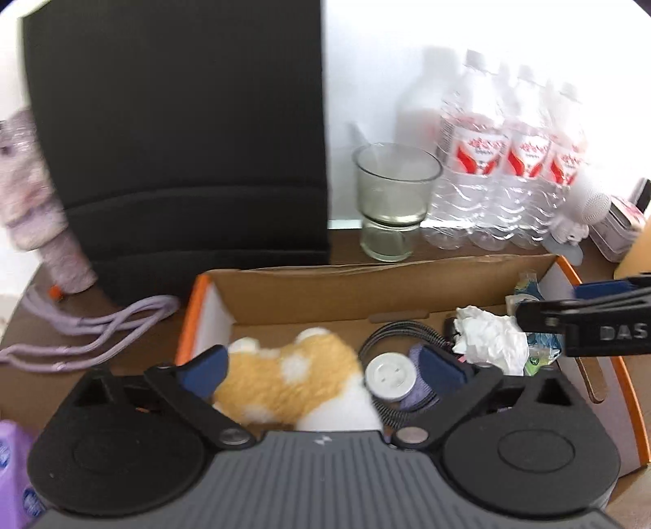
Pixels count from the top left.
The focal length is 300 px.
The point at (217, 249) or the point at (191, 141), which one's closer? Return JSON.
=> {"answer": "point at (191, 141)"}
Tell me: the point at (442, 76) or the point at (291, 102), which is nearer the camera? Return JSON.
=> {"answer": "point at (291, 102)"}
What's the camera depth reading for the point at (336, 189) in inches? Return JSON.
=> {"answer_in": 12.9}
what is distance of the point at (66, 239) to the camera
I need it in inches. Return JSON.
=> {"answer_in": 9.8}
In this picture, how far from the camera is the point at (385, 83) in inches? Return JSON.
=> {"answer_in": 9.7}
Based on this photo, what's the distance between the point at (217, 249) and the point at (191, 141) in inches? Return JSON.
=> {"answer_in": 3.8}
